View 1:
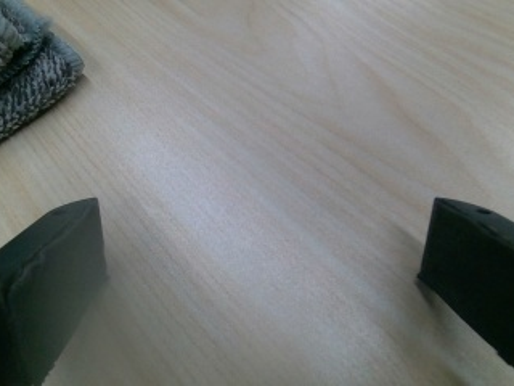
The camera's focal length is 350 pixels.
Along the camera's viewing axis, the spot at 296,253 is 10.2 cm out.
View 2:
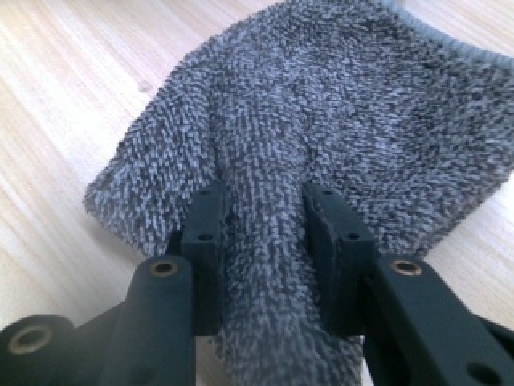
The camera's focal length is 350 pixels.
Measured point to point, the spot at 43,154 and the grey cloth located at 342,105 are 11.1 cm apart.
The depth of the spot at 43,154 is 12.2 cm.
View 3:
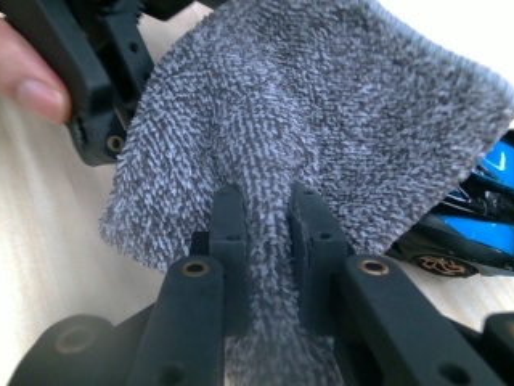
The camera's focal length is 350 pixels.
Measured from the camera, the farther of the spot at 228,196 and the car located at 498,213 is the car located at 498,213.
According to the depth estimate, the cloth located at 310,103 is 13.2 cm from the camera.
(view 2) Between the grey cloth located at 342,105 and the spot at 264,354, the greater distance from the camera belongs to the grey cloth located at 342,105.
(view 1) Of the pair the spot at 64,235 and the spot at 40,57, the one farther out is the spot at 40,57.
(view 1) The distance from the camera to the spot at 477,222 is 7.4 cm.
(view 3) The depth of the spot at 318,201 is 9.2 cm.
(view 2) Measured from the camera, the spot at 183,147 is 10.6 cm away.
